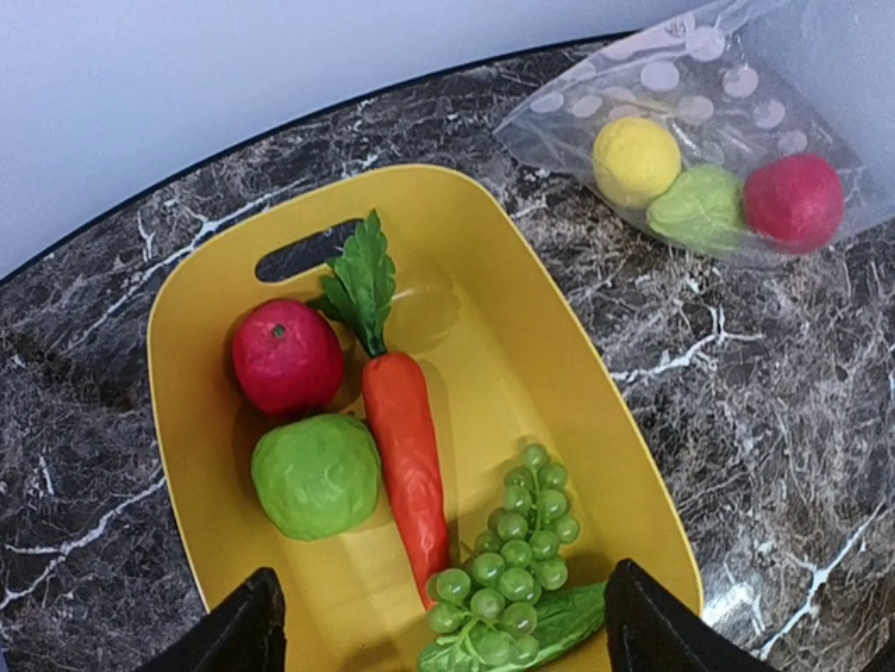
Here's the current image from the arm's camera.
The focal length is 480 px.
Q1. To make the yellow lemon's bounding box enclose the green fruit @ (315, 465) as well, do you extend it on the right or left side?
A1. Left

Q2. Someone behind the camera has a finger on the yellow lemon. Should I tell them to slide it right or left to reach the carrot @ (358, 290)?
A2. Left

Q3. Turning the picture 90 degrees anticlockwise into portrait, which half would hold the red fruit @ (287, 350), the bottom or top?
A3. Bottom

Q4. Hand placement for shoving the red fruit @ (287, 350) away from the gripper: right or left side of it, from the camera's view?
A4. Right

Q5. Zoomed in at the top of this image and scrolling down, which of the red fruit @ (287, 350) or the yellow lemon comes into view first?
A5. The yellow lemon

